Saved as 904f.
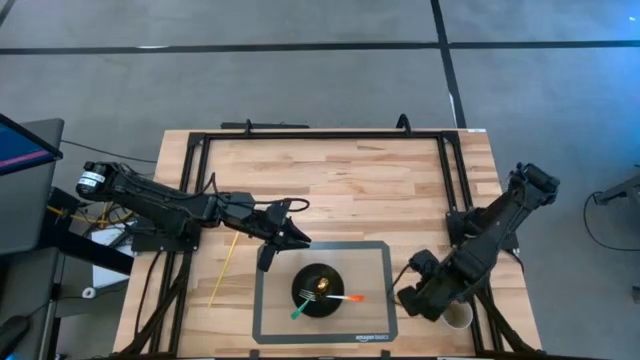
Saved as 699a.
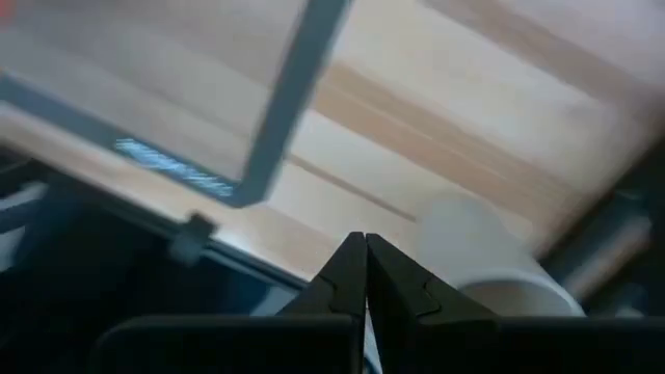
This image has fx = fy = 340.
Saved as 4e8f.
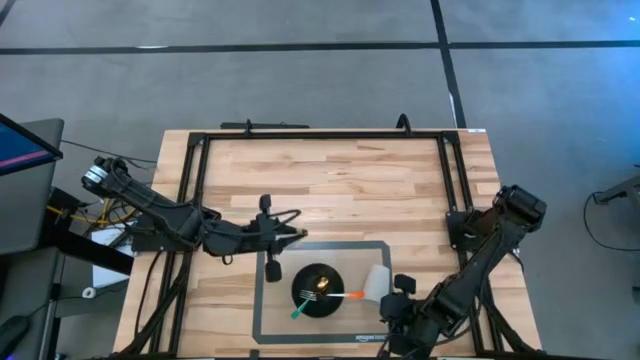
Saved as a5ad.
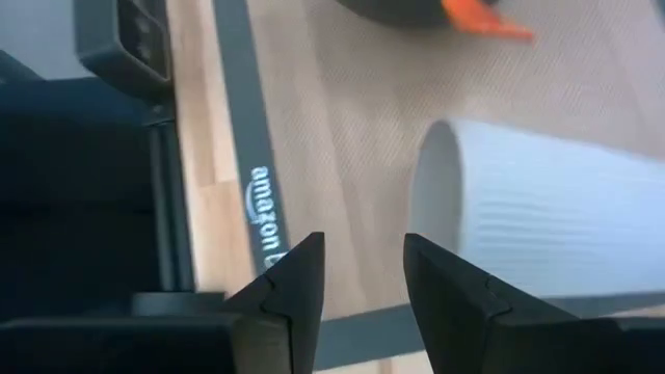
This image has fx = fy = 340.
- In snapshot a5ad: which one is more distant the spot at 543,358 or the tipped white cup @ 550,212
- That's the tipped white cup @ 550,212.
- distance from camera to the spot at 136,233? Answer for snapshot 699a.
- The spot at 136,233 sits about 30.3 cm away.
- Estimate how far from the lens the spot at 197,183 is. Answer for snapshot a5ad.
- About 21.3 cm from the camera.
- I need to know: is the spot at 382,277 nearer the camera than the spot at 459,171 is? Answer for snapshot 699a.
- yes
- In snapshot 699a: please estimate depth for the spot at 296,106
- 23.6 cm from the camera.
